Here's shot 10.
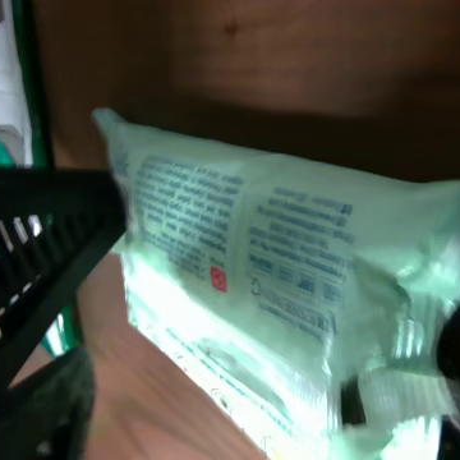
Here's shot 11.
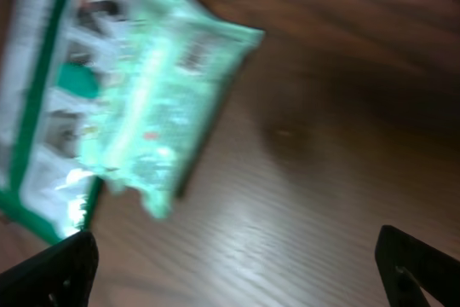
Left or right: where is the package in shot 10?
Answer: right
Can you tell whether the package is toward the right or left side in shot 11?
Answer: left
